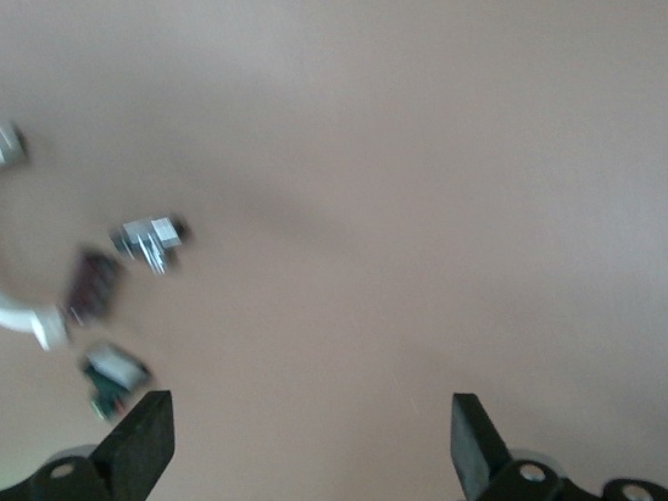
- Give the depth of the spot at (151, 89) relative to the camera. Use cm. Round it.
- Its depth is about 39 cm.
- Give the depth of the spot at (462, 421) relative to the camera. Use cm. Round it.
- Its depth is about 14 cm.
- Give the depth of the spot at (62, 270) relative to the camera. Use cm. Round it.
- Its depth is about 44 cm.
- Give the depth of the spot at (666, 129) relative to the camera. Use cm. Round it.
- Its depth is about 32 cm.
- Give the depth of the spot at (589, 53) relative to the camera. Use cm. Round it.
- Its depth is about 32 cm.
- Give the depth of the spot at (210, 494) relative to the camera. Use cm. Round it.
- Its depth is about 45 cm.
